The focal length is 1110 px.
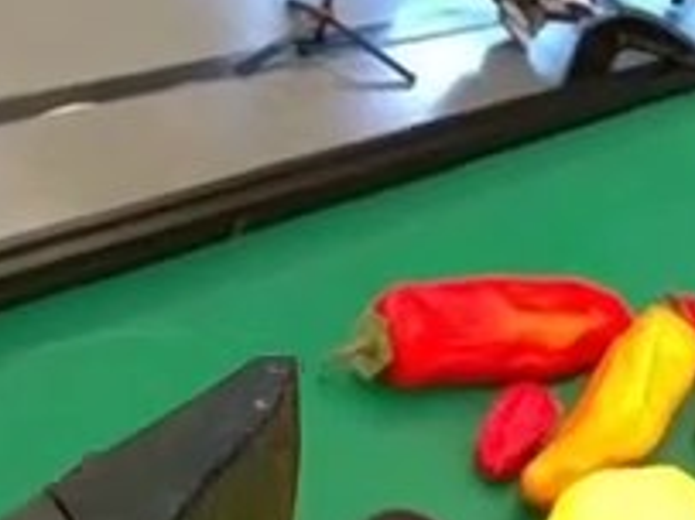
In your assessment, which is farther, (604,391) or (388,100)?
(388,100)

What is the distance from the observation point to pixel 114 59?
6.922ft

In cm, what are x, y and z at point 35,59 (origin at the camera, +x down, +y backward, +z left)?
(-36.6, -205.2, 56.4)

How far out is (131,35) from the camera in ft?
7.19

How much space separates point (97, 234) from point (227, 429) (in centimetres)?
34.5

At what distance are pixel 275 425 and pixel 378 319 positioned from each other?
31.0cm

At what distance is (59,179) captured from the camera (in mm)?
1802

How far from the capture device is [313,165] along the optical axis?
0.49 meters

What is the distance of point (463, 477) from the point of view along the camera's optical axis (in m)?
0.39

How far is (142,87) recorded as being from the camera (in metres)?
2.05

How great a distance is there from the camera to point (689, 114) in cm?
65.4

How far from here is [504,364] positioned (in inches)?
16.32

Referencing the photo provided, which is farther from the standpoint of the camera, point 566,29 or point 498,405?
point 566,29

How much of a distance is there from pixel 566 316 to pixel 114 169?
1.50 m

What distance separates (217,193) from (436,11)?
2.20 m

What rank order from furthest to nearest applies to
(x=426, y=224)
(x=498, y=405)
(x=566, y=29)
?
1. (x=566, y=29)
2. (x=426, y=224)
3. (x=498, y=405)

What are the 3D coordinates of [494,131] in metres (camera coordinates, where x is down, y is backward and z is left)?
(-0.066, -0.561, -0.076)

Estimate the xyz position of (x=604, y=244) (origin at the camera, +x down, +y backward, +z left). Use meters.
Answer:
(-0.007, -0.522, -0.123)

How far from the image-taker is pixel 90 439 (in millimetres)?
366

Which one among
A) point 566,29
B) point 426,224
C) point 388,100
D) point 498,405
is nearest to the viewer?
point 498,405

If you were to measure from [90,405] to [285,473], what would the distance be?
0.29 m

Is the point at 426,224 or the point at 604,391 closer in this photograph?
the point at 604,391

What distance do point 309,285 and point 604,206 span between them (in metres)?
0.18
